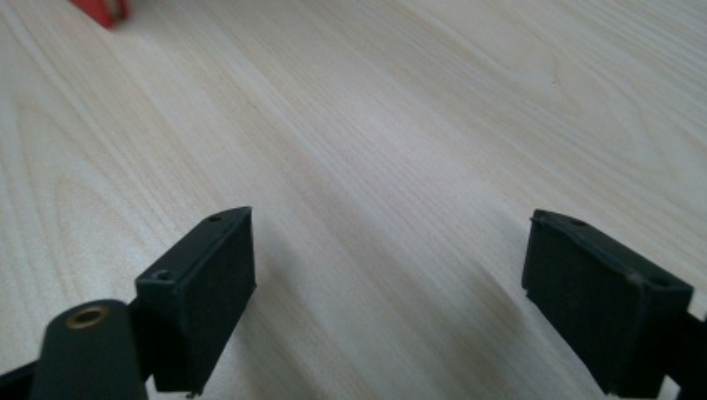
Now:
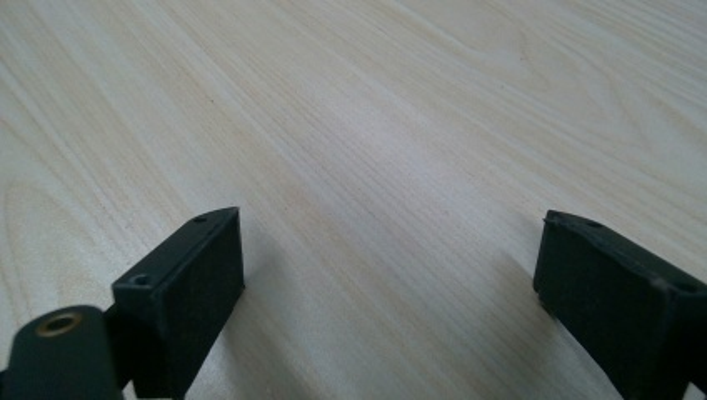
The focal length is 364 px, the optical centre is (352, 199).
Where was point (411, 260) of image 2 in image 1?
[450, 276]
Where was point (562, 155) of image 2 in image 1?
[593, 180]
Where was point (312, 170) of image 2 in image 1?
[355, 182]
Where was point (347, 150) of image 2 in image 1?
[388, 164]
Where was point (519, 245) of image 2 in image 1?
hidden
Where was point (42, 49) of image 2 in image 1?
[84, 44]
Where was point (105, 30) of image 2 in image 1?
[146, 28]
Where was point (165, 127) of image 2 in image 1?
[210, 131]
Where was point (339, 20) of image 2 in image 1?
[377, 32]
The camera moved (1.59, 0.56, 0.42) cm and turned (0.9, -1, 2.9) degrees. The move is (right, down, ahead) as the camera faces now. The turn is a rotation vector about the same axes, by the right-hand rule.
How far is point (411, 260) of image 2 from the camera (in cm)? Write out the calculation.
In image 1: (450, 276)
Lens distortion: small
Without the rotation = (450, 276) rotated by (-0.9, 1, -2.9) degrees = (461, 277)
Disparity in x = 461 - 411 = 50 px
Pixels from centre = 461 - 352 = 109 px
Depth = (focal length × move right - pixels from centre × move ahead) / disparity = (364 × 1.59 - 109 × 0.42) / 50 = (578.76 - 45.78) / 50 = 532.98 / 50 = 10.7 cm
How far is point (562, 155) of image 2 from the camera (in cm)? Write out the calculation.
In image 1: (593, 180)
Lens distortion: small
Without the rotation = (593, 180) rotated by (-0.9, 1, -2.9) degrees = (601, 173)
Disparity in x = 601 - 562 = 39 px
Pixels from centre = 601 - 352 = 249 px
Depth = (focal length × move right - pixels from centre × move ahead) / disparity = (364 × 1.59 - 249 × 0.42) / 39 = (578.76 - 104.58) / 39 = 474.18 / 39 = 12.2 cm
